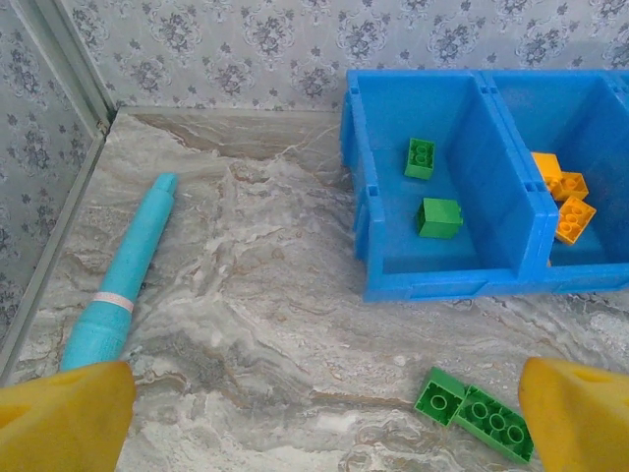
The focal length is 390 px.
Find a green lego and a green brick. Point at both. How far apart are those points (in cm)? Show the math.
Green lego: pixel (420, 159), depth ≈ 48.3 cm
Green brick: pixel (439, 400), depth ≈ 33.5 cm
Gap across the image ≈ 24.0 cm
Depth gap = 48.3 − 33.5 = 14.8 cm
Distance = √(gap across the image² + depth gap²) = √(24.0² + 14.8²) = 28.2 cm
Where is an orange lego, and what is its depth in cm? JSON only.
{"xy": [573, 186], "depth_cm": 46.8}
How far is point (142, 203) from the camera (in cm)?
41.9
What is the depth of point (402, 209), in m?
0.460
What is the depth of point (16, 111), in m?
0.422
